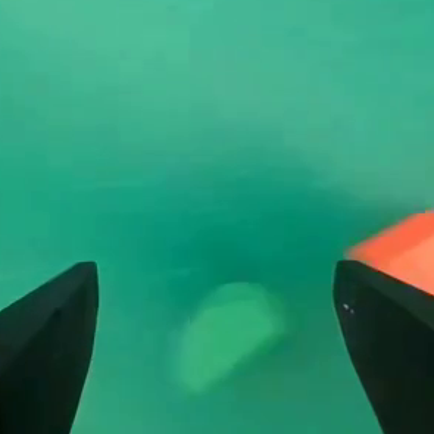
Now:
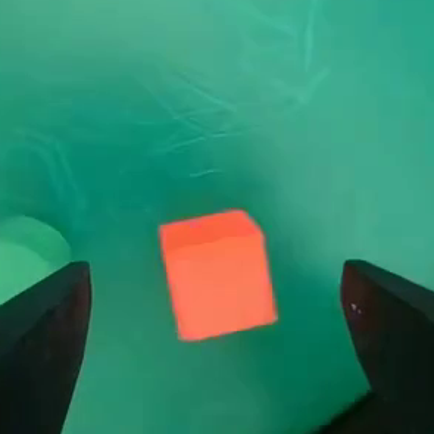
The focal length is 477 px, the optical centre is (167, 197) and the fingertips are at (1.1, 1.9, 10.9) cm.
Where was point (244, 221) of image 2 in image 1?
out of view
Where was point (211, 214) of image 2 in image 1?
[396, 224]
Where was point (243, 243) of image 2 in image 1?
out of view
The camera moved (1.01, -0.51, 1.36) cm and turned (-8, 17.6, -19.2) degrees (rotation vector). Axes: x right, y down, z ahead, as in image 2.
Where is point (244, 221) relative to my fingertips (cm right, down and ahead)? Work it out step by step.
Match in image 1: out of view, so can't triangulate
Depth by eye ≈ 15.8 cm
Right of the camera = (x − centre x) × depth ÷ focal length = (244 − 167) × 15.8 ÷ 477 = 2.6 cm
Down from the camera = (y − centre y) × depth ÷ focal length = (221 − 197) × 15.8 ÷ 477 = 0.8 cm
From the fingertips = (right, down, depth) − fingertips = (2.6, 0.8, 15.8) − (1.1, 1.9, 10.9) = (1.5, -1.1, 4.9) cm
Would the fingertips close on that exact spot? no
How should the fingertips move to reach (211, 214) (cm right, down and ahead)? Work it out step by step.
Match in image 1: (396, 224)
Lens distortion: too large to triangulate
Depth by eye ≈ 17.0 cm
Right of the camera = (x − centre x) × depth ÷ focal length = (211 − 167) × 17.0 ÷ 477 = 1.6 cm
Down from the camera = (y − centre y) × depth ÷ focal length = (214 − 197) × 17.0 ÷ 477 = 0.6 cm
From the fingertips = (right, down, depth) − fingertips = (1.6, 0.6, 17.0) − (1.1, 1.9, 10.9) = (0.5, -1.3, 6.1) cm
Would the fingertips close on that exact spot? no
